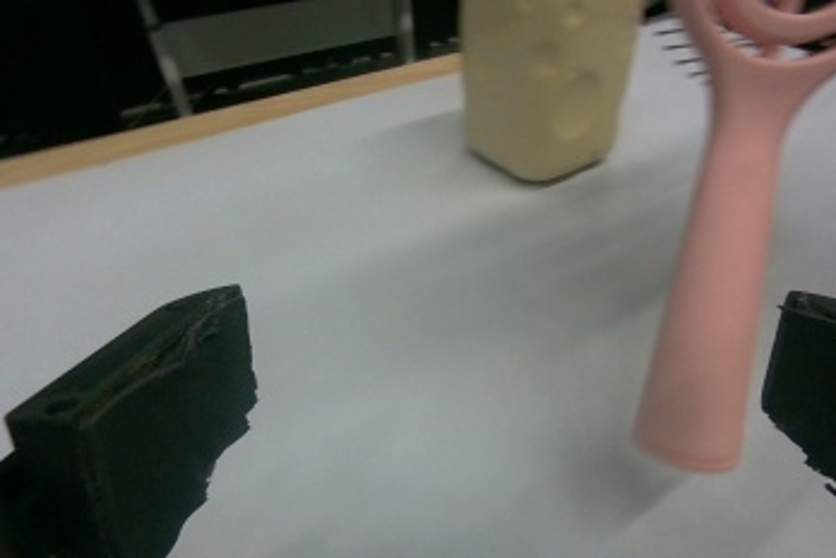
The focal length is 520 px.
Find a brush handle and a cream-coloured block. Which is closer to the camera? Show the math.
Brush handle: pixel (690, 419), depth ≈ 14.8 cm
Cream-coloured block: pixel (548, 49), depth ≈ 26.9 cm
Comparison: 14.8 < 26.9
Closer: brush handle
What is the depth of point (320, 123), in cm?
40.2
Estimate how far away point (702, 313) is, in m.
0.15
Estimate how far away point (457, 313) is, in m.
0.25
